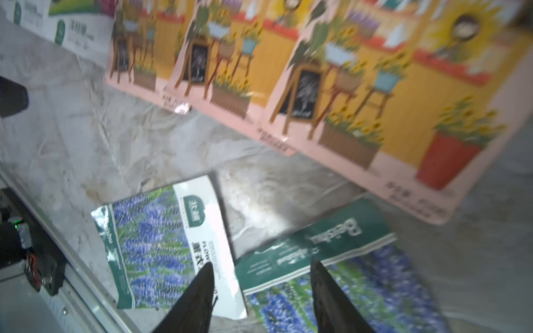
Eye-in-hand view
1. How far ahead of the fingertips, along the gripper's axis, is the flower seed packet at x=161, y=231?
About 7.2 cm
2. which way to nudge the arm for the flower seed packet at x=161, y=231, left or right
Left
